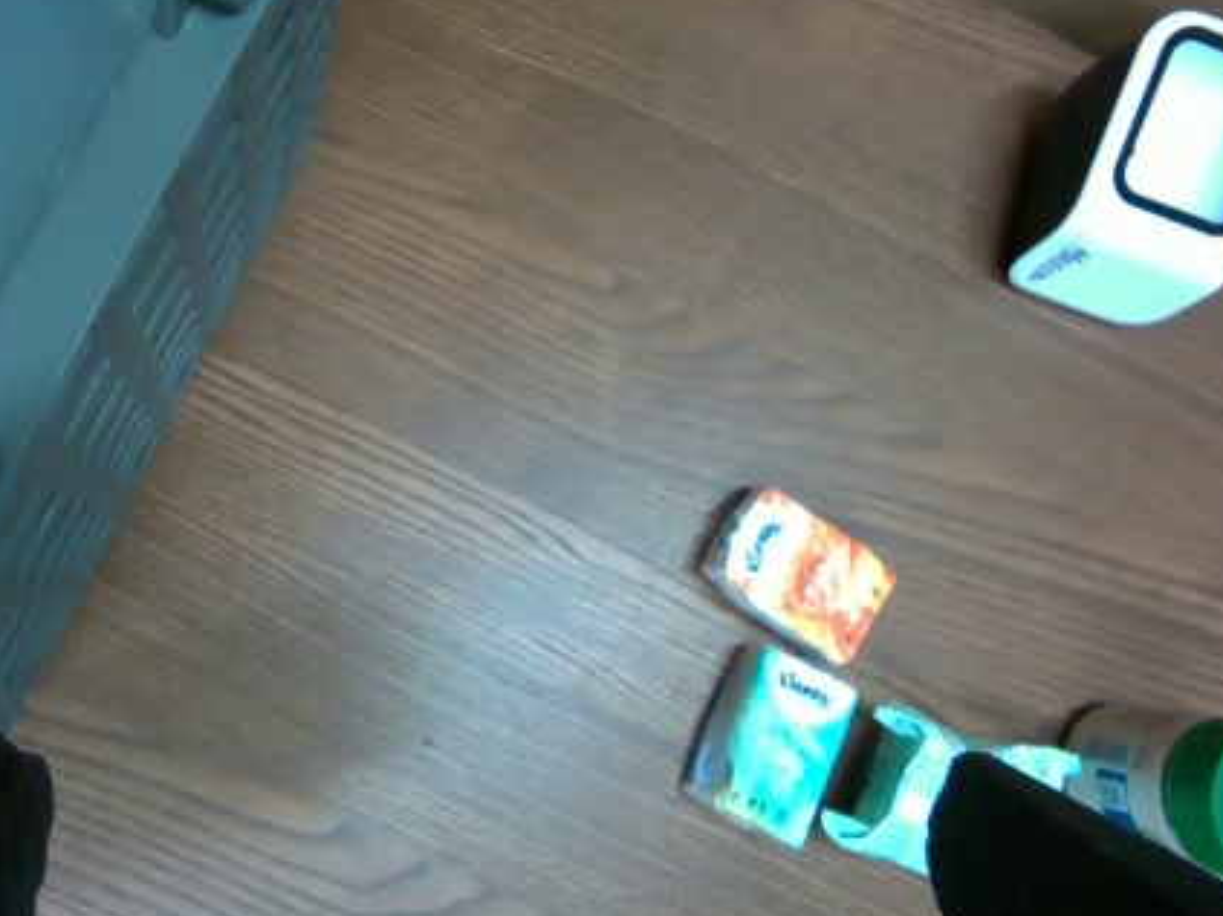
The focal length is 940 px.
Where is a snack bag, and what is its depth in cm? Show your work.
Position in the image: (799, 573)
Endpoints: (726, 527), (871, 623)
Apparent span = √((871 - 726)² + (623 - 527)²) = 174 px
Physical span ≈ 7.7 cm
Depth = focal length · physical span / apparent span = 940 · 7.7 / 174 = 41.6 cm
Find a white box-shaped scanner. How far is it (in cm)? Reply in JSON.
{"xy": [1169, 128], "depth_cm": 43.4}
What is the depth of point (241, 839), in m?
0.396
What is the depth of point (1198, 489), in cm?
49.4
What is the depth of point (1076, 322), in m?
0.498
